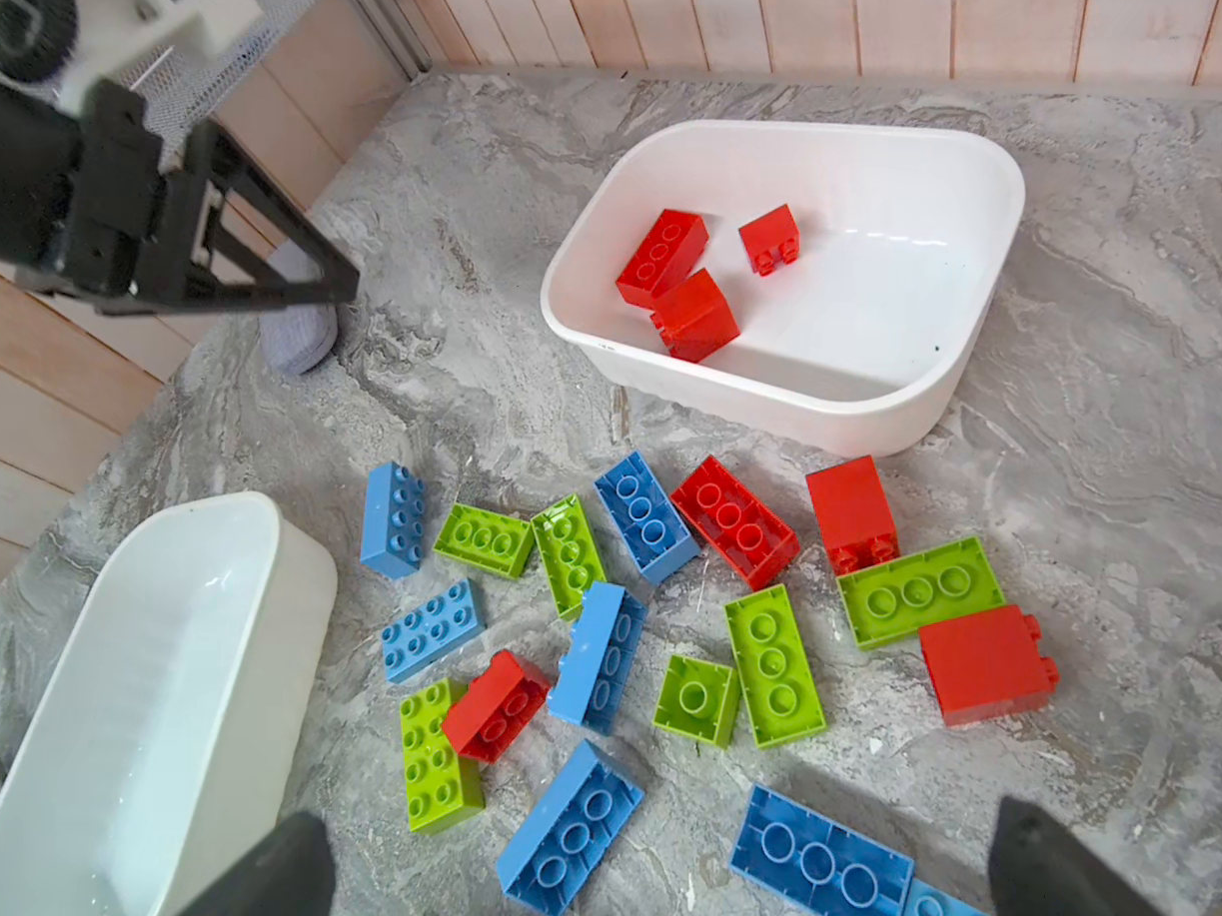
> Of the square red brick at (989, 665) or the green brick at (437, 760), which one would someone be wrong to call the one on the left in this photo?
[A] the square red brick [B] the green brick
A
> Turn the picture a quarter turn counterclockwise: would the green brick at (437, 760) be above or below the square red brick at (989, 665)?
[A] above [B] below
B
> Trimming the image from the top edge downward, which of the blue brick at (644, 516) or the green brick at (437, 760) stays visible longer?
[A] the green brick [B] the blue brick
A
